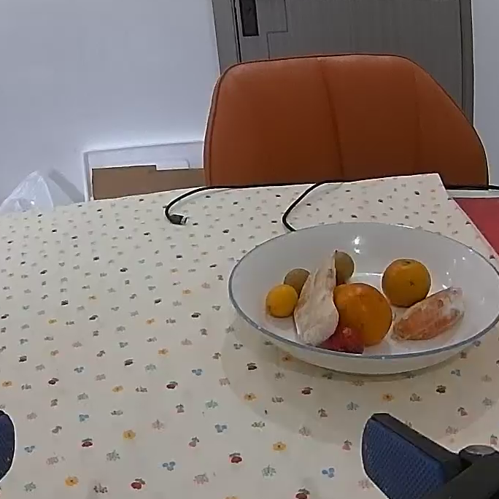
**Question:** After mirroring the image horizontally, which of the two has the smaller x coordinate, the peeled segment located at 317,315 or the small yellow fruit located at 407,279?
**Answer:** the small yellow fruit

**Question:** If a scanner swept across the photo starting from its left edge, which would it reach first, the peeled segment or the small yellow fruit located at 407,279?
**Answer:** the peeled segment

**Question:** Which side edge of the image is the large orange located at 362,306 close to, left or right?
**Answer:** right

